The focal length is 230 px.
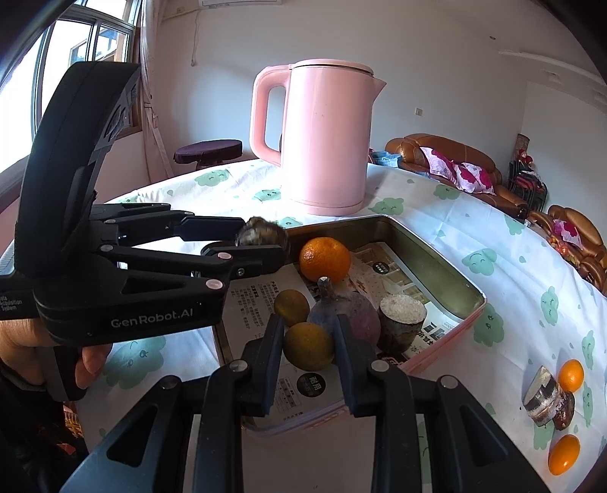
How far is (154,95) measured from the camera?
4.911ft

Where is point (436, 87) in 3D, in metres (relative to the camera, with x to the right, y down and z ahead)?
(1.607, -2.148, 1.922)

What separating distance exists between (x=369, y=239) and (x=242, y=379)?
223 mm

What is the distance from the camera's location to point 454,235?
299 mm

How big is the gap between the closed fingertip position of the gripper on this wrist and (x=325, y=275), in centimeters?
7.5

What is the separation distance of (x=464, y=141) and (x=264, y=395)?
364.7 cm

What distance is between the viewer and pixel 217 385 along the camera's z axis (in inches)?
2.58

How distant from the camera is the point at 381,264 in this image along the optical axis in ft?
0.801

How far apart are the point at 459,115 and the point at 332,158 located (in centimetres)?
329.6

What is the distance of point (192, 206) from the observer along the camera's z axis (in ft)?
1.108

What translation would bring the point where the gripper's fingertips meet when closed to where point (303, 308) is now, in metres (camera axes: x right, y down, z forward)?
(-0.003, -0.002, 0.038)

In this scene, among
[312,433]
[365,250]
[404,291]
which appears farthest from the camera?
[365,250]

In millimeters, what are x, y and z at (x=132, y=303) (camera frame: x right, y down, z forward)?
(-57, 14, 60)

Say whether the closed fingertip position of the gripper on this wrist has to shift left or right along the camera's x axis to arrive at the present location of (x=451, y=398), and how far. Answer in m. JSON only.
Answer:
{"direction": "right", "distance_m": 0.046}

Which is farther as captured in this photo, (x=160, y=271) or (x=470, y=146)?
(x=470, y=146)

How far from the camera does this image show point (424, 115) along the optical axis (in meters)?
2.153

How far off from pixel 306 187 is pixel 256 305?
7.79 inches

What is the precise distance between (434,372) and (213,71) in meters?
2.562

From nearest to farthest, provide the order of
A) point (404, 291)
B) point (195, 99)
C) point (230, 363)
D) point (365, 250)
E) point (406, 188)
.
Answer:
point (230, 363) < point (404, 291) < point (365, 250) < point (406, 188) < point (195, 99)

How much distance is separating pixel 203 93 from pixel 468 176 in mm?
2878

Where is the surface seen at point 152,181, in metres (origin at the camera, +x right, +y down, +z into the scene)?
(-1.413, -0.736, 1.704)

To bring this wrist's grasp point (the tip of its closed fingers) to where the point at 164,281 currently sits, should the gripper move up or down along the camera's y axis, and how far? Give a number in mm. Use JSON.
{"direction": "up", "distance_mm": 29}

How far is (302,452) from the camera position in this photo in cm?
10.2

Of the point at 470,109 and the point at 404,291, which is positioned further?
the point at 470,109

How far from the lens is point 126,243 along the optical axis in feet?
0.388

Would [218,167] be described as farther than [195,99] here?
No

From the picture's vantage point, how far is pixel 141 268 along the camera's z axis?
0.279 feet
